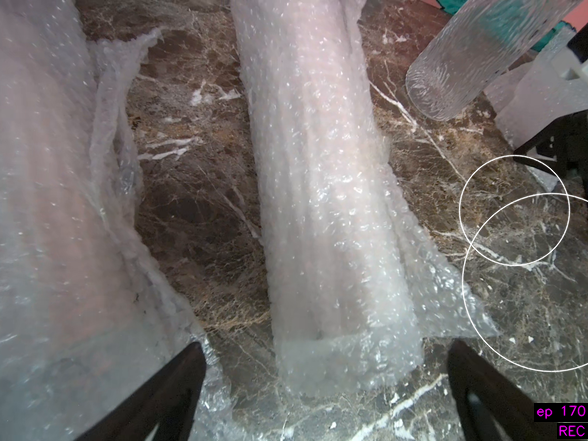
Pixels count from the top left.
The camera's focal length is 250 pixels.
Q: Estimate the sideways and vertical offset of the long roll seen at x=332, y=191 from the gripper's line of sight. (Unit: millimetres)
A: Right 4 mm, up 34 mm.
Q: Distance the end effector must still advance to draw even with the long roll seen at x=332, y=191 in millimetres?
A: About 72 mm.
